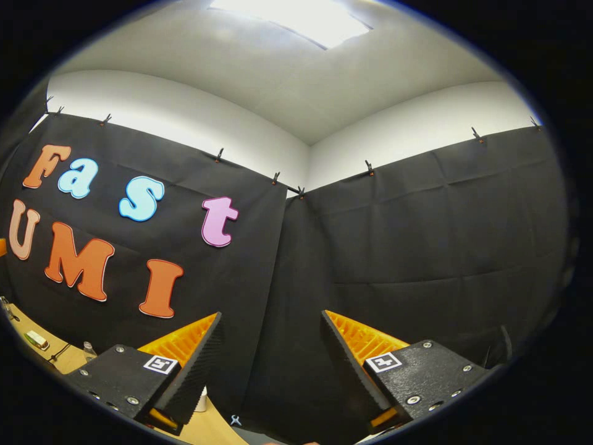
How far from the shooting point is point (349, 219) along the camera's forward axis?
850mm

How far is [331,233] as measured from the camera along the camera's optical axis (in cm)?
86.9

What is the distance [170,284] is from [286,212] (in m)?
0.703

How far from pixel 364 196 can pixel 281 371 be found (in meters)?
0.909

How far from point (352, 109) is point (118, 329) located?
2516 millimetres

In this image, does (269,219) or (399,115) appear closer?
(269,219)

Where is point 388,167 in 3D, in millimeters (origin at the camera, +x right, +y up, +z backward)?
(436, 297, -853)

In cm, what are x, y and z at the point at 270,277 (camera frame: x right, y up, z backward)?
(-11.5, -28.4, -89.2)

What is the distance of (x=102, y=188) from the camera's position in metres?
0.525

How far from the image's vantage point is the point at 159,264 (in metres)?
0.628

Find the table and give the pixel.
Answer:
(60, 359)

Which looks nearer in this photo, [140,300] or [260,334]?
[140,300]

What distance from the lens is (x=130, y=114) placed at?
3.273 ft

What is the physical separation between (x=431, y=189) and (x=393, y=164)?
24.5 cm

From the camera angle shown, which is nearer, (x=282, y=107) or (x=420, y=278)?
(x=420, y=278)

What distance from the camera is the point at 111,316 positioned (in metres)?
0.443

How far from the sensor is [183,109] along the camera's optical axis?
51.94 inches

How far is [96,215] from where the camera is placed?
19.56 inches
